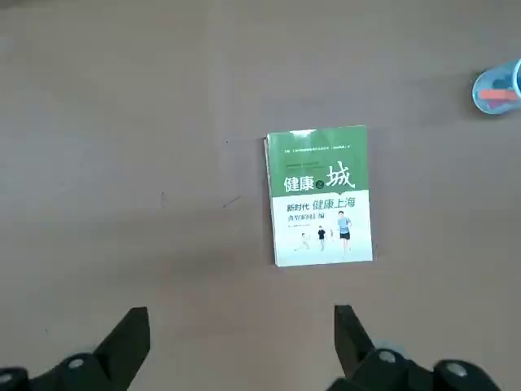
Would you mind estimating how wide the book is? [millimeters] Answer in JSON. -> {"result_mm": 175}
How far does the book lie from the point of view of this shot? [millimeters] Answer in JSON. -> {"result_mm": 554}
